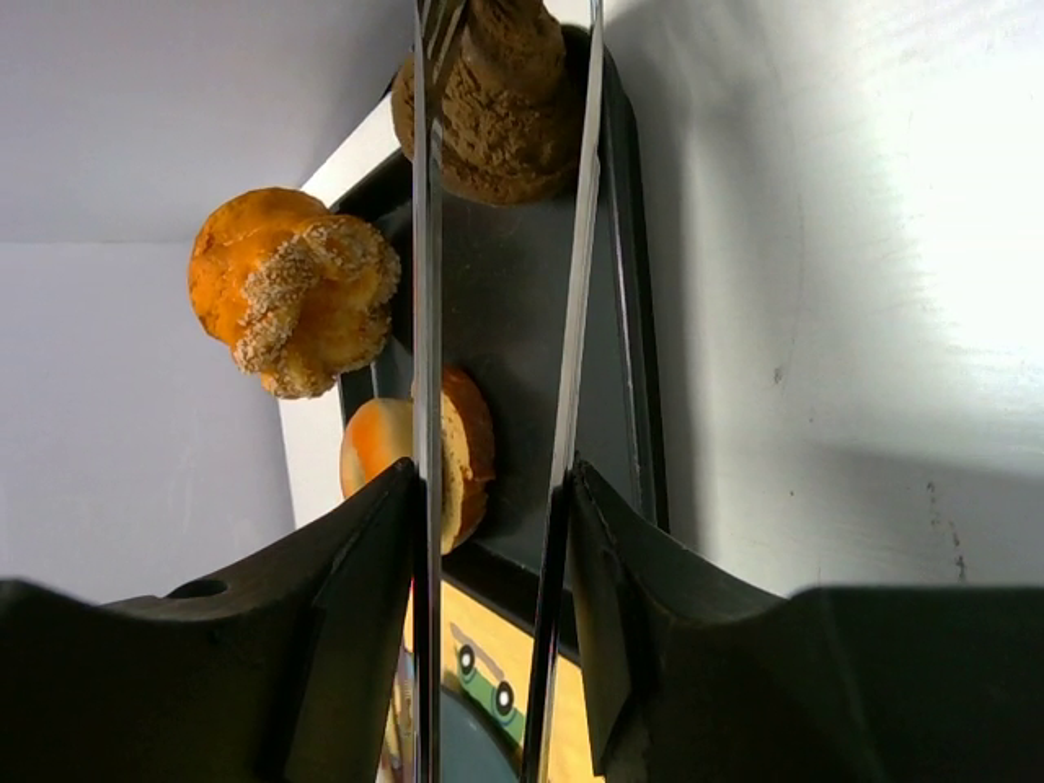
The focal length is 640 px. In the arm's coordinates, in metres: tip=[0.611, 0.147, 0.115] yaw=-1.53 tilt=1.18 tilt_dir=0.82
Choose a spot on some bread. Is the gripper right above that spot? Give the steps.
Bread: pixel (506, 98)
Spot straight below the gripper: (758, 431)
Error right in the image ≈ -0.064 m
Error up in the image ≈ 0.103 m
Image right, in the arm's axes = (cos(yaw), sin(yaw)) = (cos(-1.53), sin(-1.53)) = (0.041, -0.999)
Image up, in the arm's axes = (-sin(yaw), cos(yaw)) = (0.999, 0.041)
Move = error right * image right + error up * image up = -0.064 * (0.041, -0.999) + 0.103 * (0.999, 0.041) = (0.100, 0.068) m
Goal = tip + move = (0.611, 0.147) + (0.100, 0.068) = (0.711, 0.215) m
Length of the move = sqrt(0.100^2 + 0.068^2) = 0.121 m
Lined up (within 0.02 m)? 0.121 >= 0.02, so no
